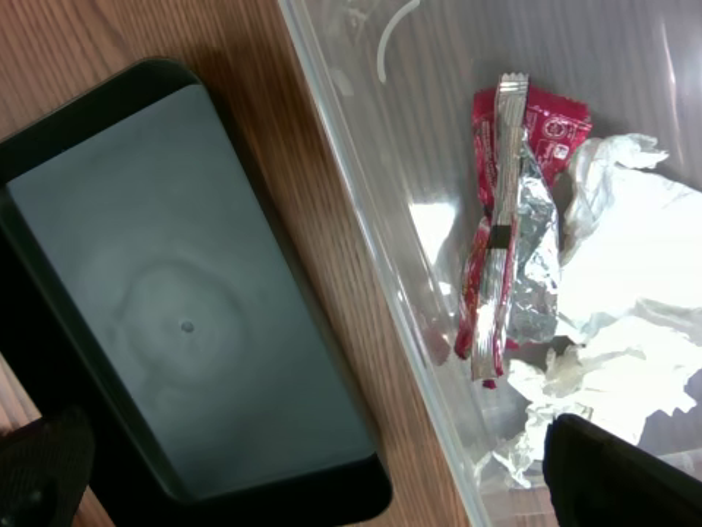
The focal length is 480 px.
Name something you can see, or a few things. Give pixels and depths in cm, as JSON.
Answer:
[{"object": "napkins", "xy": [670, 306], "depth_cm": 23.4}, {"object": "red foil-lined wrapper", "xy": [503, 220], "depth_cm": 19.7}, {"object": "black tray", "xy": [174, 306], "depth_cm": 28.9}]

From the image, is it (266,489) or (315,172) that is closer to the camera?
(315,172)

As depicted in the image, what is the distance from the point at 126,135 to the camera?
10.18 inches

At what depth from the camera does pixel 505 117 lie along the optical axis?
0.19 m

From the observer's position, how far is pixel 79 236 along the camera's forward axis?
11.05 inches

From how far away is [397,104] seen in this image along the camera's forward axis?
24.3 centimetres

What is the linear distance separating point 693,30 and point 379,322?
20.4cm

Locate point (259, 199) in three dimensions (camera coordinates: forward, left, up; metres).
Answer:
(0.258, 0.050, 0.035)

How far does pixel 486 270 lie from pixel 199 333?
182 mm

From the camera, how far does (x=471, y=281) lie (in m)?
0.21

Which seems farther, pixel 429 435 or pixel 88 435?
pixel 429 435

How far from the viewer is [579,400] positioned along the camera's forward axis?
0.841 ft

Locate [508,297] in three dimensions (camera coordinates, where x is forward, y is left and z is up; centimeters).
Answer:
(20.3, -6.5, -1.4)

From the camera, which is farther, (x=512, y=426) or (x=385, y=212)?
(x=512, y=426)

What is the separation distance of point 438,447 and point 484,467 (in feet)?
0.10

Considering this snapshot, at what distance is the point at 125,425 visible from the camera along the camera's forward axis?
0.32 m

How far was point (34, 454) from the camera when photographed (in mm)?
73

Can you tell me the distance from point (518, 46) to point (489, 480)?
0.25 metres
